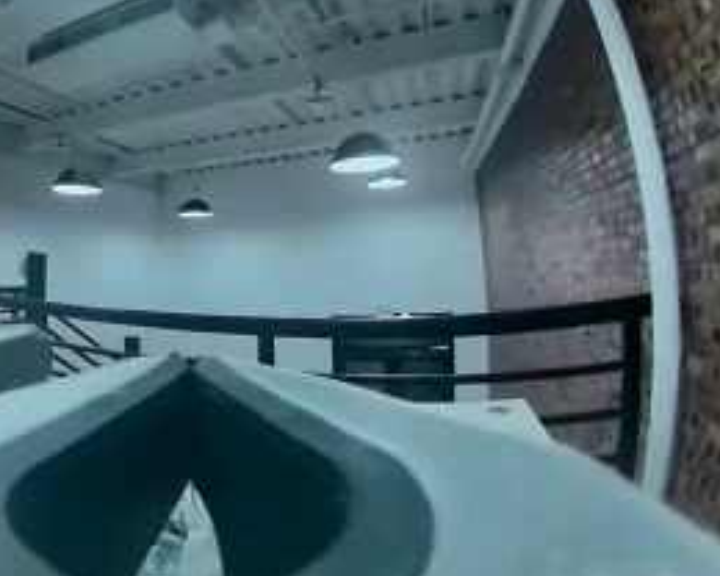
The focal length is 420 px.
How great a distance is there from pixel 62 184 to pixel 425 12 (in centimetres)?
371.3

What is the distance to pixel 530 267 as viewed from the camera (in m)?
3.978

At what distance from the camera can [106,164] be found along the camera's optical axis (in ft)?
16.068

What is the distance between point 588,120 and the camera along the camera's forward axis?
7.005 feet

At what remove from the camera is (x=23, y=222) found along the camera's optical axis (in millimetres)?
4027

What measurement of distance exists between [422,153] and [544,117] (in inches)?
134.08

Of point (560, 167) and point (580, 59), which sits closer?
point (580, 59)

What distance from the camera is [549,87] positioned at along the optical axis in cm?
259.6

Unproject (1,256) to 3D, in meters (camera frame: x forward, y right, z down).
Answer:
(3.791, -4.102, -0.105)

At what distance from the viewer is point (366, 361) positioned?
7578 mm

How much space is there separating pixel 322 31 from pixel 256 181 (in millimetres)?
3367

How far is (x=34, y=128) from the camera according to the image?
368.2cm

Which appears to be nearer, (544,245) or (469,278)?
(544,245)

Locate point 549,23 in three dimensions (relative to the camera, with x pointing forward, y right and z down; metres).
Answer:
(2.222, 1.222, -1.414)

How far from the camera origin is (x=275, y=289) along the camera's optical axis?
6646 mm

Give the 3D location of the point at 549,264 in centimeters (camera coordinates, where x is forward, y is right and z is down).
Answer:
(332.9, 142.4, -12.3)

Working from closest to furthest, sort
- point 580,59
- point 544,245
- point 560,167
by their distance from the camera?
point 580,59, point 560,167, point 544,245

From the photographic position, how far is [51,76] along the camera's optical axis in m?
2.238

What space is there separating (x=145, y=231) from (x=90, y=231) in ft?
3.097

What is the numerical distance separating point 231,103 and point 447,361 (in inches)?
215.43

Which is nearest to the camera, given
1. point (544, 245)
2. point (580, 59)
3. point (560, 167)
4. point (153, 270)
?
point (580, 59)

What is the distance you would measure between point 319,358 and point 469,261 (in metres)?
2.901
